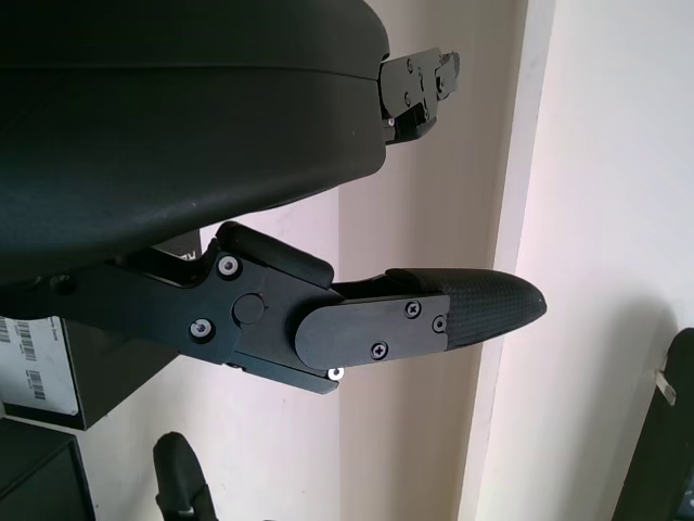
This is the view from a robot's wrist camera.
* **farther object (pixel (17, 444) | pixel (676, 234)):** pixel (676, 234)
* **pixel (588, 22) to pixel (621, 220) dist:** 0.231 m
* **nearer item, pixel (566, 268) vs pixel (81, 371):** pixel (81, 371)
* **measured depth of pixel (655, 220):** 0.510 m
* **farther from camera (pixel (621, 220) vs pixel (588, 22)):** pixel (621, 220)
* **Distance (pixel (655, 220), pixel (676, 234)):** 0.032 m
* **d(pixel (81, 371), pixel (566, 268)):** 0.551 m
